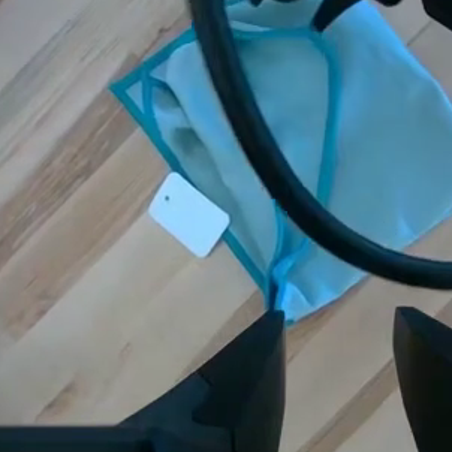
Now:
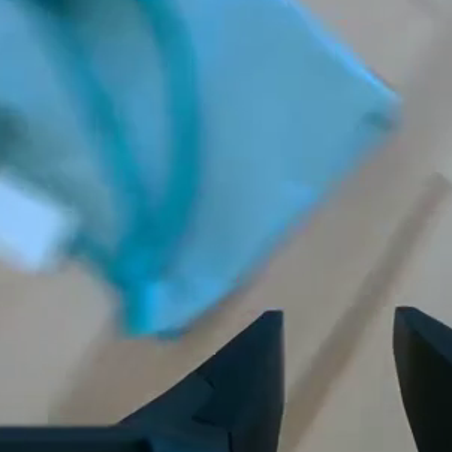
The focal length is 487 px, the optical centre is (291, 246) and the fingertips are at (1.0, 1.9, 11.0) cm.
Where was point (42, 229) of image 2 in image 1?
[208, 221]
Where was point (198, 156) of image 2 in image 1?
[332, 187]
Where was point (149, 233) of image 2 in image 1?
[286, 240]
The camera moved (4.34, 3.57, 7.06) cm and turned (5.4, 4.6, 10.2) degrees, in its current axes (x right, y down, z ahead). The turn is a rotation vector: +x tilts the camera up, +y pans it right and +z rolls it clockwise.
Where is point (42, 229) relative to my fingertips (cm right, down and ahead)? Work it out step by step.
Match in image 1: (208, 221)
Lens distortion: small
Corrected for the turn = (208, 221) rotated by (-5.4, -4.6, -10.2) degrees = (168, 286)
Disparity in x = 168 - 42 = 126 px
Pixels from centre = 168 - 291 = -123 px
Depth = (focal length * move right - pixels from centre * move ahead) / disparity = (487 * 4.34 - (-123) * 7.06) / 126 = (2113.58 - (-868.38)) / 126 = 2981.96 / 126 = 23.7 cm
Right of the camera = (x - centre x) * depth / focal length = (42 - 291) * 23.7 / 487 = -12.1 cm
Down from the camera = (y - centre y) * depth / focal length = (229 - 246) * 23.7 / 487 = -0.8 cm
Offset = (right, down, depth) - fingertips = (-12.1, -0.8, 23.7) - (1.0, 1.9, 11.0) = (-13.1, -2.7, 12.7) cm
Between the fingers? no
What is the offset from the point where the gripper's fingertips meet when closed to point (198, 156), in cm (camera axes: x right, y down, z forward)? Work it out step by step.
Match in image 1: (332, 187)
Lens distortion: small
Corrected for the turn = (332, 187) rotated by (-5.4, -4.6, -10.2) degrees = (286, 230)
Disparity in x = 286 - 198 = 88 px
Pixels from centre = 286 - 291 = -5 px
Depth = (focal length * move right - pixels from centre * move ahead) / disparity = (487 * 4.34 - (-5) * 7.06) / 88 = (2113.58 - (-35.3)) / 88 = 2148.88 / 88 = 24.4 cm
Right of the camera = (x - centre x) * depth / focal length = (198 - 291) * 24.4 / 487 = -4.7 cm
Down from the camera = (y - centre y) * depth / focal length = (156 - 246) * 24.4 / 487 = -4.5 cm
Offset = (right, down, depth) - fingertips = (-4.7, -4.5, 24.4) - (1.0, 1.9, 11.0) = (-5.7, -6.4, 13.4) cm
Between the fingers? no
